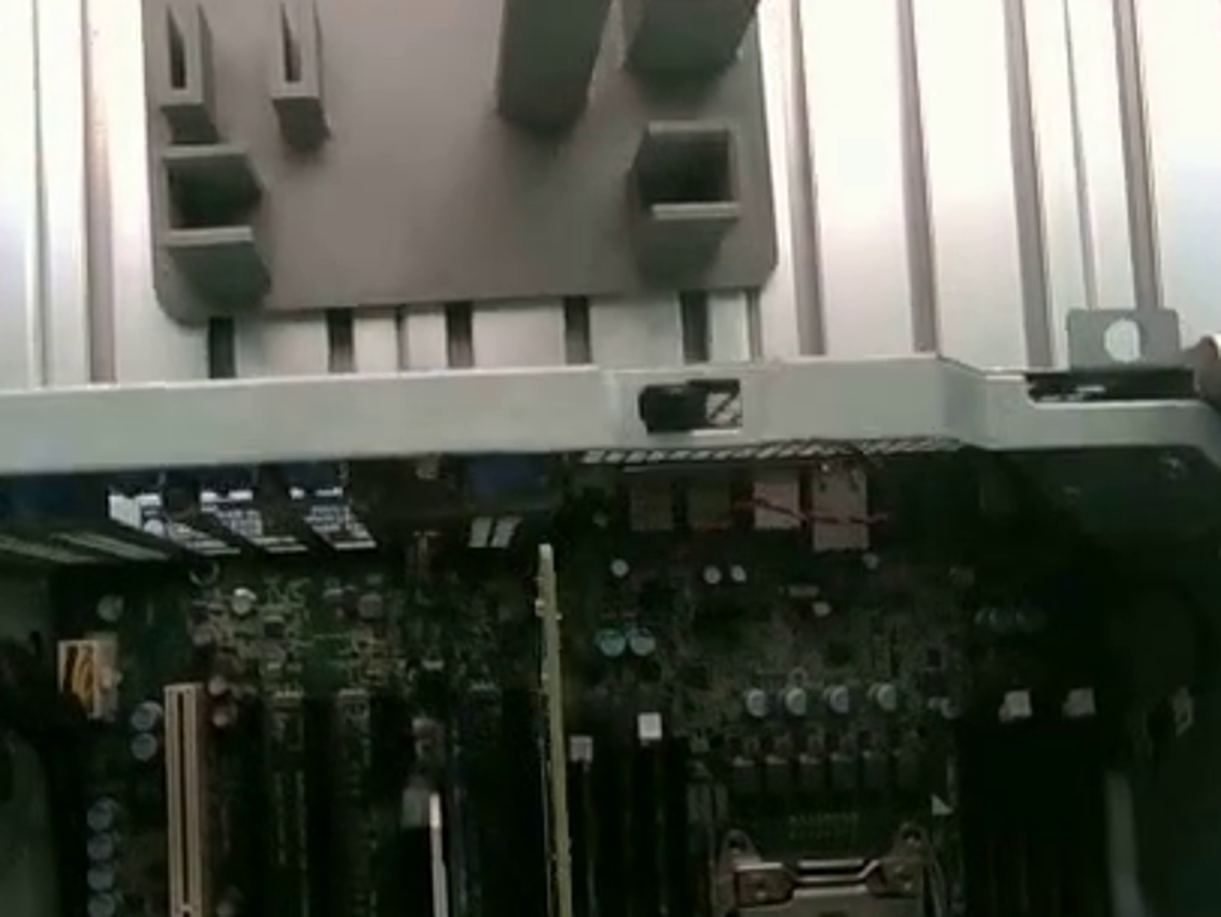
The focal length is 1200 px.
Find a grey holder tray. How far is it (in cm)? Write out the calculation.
Position in the image: (452, 76)
Endpoints: (152, 86), (756, 56)
Size in pixels = √((756 − 152)² + (86 − 56)²) = 605 px
True size ≈ 20.0 cm
Depth = focal length × true size ÷ size in pixels = 1200 × 20.0 ÷ 605 = 39.7 cm
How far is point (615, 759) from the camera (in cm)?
37.1
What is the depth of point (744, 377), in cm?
23.1
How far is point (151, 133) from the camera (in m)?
0.40
